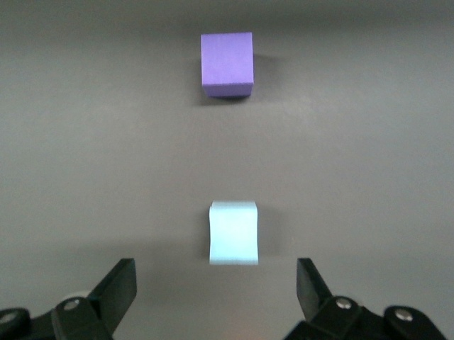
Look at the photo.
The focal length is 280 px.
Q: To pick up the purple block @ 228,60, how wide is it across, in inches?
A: about 2.4 inches
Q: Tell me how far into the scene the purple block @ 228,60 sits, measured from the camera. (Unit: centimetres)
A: about 32.6 centimetres
